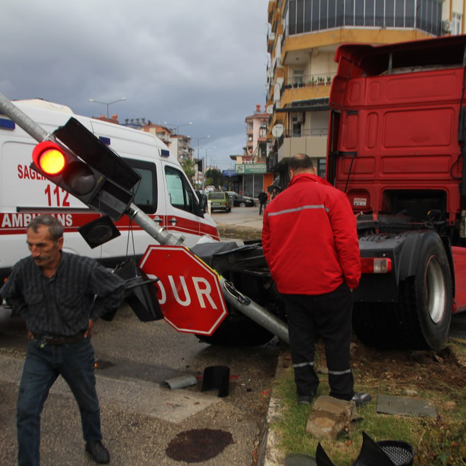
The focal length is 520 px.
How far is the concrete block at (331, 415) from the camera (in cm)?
323.2
